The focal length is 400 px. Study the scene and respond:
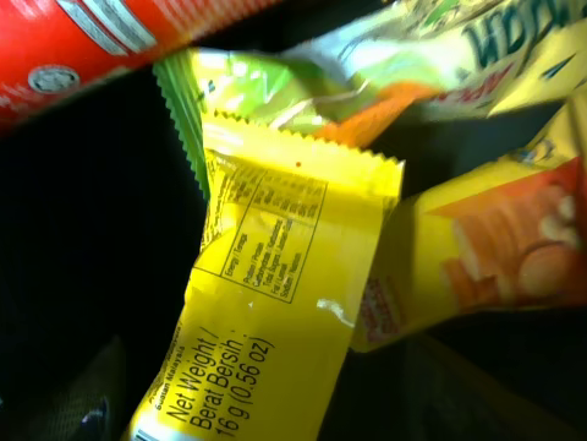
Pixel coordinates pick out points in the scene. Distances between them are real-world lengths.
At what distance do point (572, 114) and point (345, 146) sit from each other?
0.065 metres

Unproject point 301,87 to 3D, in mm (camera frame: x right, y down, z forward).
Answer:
(2, -33, 100)

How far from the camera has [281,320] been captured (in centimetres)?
8.5

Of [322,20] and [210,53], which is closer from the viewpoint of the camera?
[210,53]

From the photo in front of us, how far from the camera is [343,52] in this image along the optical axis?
105 mm

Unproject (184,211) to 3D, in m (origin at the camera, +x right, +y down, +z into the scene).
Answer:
(-0.041, -0.003, 0.146)

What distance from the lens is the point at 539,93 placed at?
0.342ft

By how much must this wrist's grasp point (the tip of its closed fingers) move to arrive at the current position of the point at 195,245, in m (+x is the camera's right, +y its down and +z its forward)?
(-0.029, -0.025, 0.056)

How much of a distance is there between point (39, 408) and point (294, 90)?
0.279 ft

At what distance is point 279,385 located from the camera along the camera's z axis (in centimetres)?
8.3

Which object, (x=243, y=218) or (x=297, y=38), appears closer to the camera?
(x=243, y=218)

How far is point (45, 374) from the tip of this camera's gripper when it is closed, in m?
0.054

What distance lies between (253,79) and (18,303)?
0.083m

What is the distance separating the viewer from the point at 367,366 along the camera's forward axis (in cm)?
13.1

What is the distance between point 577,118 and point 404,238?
0.183 ft

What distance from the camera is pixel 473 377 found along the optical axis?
7.3 centimetres

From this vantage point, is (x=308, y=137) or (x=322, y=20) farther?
(x=322, y=20)

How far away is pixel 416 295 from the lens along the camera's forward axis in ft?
0.401

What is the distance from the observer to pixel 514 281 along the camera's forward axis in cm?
11.8

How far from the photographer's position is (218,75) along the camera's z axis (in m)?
0.102

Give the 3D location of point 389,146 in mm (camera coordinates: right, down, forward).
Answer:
(31, -24, 130)

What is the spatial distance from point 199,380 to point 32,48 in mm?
75

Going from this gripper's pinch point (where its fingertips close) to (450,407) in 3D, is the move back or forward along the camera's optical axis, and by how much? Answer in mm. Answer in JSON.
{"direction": "back", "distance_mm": 25}

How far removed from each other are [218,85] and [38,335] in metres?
0.080

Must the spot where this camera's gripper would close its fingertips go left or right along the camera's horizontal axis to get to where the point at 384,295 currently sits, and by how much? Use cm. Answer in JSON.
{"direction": "right", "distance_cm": 3.6}
